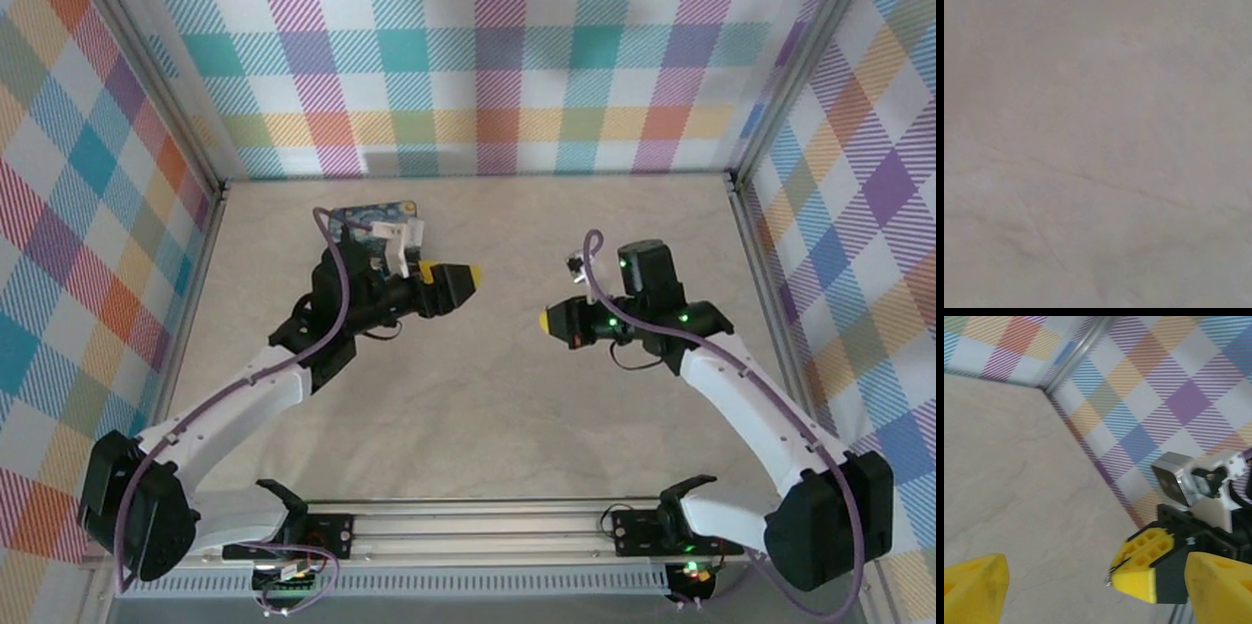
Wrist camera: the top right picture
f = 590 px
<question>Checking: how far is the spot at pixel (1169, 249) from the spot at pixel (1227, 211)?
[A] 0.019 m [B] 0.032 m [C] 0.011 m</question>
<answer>B</answer>
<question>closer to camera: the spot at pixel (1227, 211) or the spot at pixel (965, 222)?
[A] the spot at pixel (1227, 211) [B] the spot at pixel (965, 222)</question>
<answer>A</answer>
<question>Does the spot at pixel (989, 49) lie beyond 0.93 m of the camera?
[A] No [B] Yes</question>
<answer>A</answer>
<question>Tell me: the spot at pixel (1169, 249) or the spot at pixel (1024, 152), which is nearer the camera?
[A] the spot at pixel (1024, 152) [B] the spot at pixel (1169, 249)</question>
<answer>B</answer>
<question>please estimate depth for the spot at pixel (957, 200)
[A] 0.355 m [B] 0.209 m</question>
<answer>A</answer>
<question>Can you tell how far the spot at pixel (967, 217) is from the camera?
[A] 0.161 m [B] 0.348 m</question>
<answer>B</answer>
